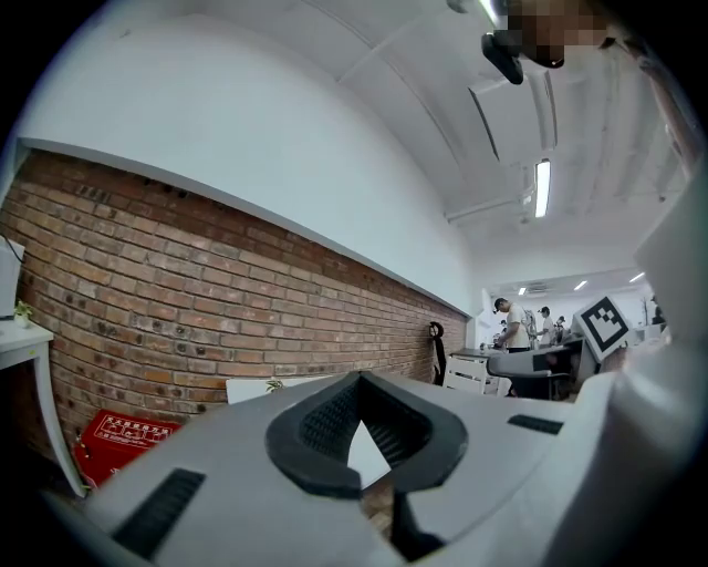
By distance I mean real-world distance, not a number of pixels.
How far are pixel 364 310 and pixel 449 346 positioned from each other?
1.908 meters

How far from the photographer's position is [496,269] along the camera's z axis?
9.598 ft

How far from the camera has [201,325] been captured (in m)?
0.487

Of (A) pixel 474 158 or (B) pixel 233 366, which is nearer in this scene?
(B) pixel 233 366

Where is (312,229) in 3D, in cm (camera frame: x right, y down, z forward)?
(-18.8, -24.7, 71.6)

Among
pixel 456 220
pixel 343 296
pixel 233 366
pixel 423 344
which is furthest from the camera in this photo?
pixel 456 220

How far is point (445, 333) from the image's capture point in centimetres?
209.2

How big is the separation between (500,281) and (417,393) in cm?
405.1

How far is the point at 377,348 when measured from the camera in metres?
1.120

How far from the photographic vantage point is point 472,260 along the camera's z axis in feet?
10.884

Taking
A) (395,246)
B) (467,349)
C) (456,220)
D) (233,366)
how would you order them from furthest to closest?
1. (467,349)
2. (456,220)
3. (395,246)
4. (233,366)

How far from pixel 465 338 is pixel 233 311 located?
3.727 meters

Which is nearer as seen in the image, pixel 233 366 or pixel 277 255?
pixel 233 366

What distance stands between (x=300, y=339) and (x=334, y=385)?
2.447ft

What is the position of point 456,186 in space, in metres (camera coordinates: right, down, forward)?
(1.542, -1.486, 2.080)

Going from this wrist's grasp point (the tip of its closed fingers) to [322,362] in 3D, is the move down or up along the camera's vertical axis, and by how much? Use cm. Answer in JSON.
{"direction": "down", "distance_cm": 35.7}

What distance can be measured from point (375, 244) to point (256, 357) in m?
0.876

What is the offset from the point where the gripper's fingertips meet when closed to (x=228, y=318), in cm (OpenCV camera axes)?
(-50.4, 8.0, 45.1)

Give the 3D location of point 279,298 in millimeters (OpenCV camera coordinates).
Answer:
(-341, 63, 719)

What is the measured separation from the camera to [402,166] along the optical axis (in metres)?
1.492

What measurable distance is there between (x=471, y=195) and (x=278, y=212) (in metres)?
2.907

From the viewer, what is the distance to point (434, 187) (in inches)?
86.11

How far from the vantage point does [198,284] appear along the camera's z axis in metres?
0.496

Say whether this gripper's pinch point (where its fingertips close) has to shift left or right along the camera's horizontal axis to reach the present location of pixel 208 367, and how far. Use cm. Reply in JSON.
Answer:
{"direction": "left", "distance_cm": 56.1}

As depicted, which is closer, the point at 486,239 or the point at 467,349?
the point at 467,349

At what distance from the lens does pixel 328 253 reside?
0.934m

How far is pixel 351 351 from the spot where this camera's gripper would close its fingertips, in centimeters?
91.8
